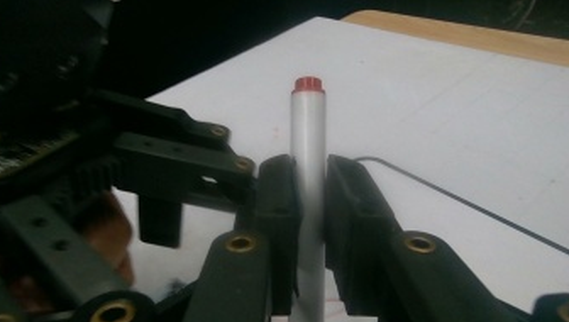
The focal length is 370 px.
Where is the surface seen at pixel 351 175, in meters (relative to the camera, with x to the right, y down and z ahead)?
(0.016, 0.004, 0.090)

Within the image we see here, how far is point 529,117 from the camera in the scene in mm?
296

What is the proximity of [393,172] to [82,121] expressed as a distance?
21.1 centimetres

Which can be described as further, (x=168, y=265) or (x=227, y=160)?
(x=168, y=265)

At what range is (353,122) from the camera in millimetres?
336

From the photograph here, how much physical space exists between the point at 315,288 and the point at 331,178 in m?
0.03

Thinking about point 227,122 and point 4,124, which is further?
point 227,122

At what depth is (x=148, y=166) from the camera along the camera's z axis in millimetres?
118

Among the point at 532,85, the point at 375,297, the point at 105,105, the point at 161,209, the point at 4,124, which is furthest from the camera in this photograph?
the point at 532,85

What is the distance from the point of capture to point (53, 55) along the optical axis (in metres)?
0.11

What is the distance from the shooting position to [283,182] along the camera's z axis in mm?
89

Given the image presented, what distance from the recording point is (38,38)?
10.6 cm

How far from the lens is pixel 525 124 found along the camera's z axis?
0.29 metres

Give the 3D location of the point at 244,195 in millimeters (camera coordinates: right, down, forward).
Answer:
(-13, 12, 121)

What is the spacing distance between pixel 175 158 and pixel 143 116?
31mm

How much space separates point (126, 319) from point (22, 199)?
68mm

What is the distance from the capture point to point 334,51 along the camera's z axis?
1.516 feet
